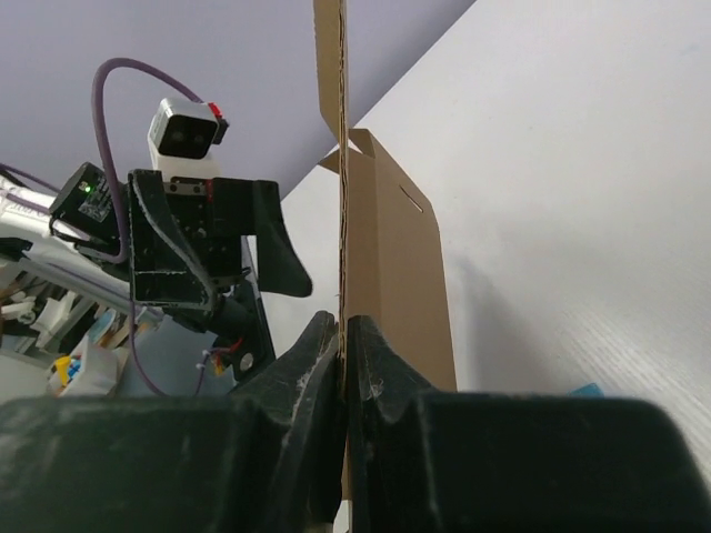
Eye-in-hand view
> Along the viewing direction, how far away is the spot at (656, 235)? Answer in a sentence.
The z-distance from the camera to the spot at (656, 235) is 382 mm.
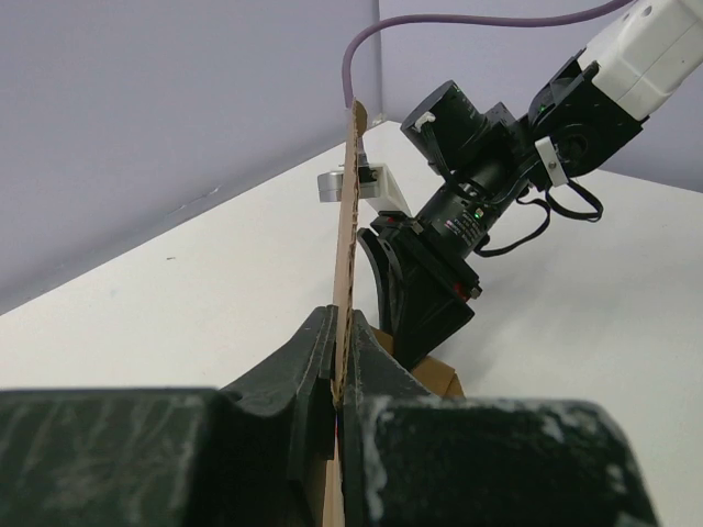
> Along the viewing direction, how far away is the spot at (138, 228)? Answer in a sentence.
The z-distance from the camera to the spot at (138, 228) is 678 mm.
